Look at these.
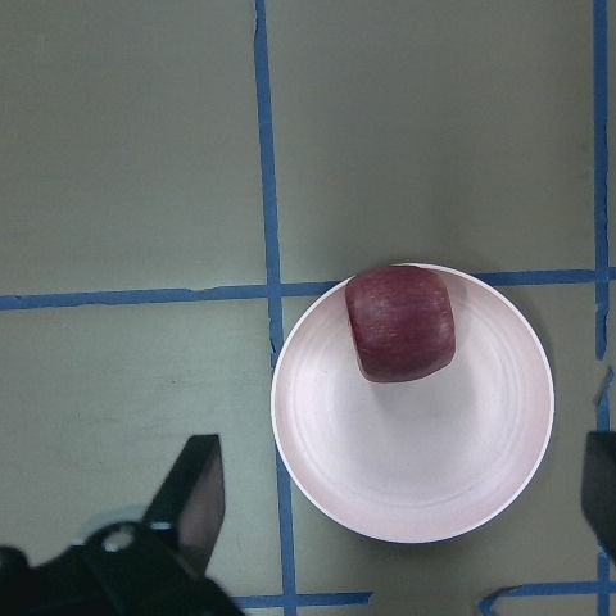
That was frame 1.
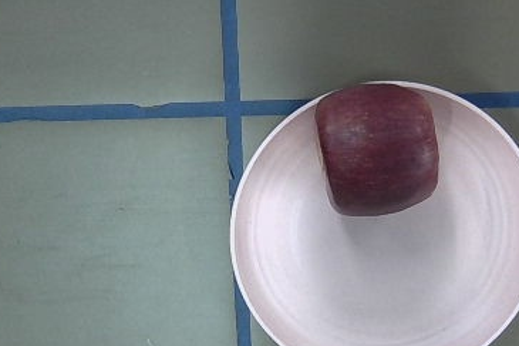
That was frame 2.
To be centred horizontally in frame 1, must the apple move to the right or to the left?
left
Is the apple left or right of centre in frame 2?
right
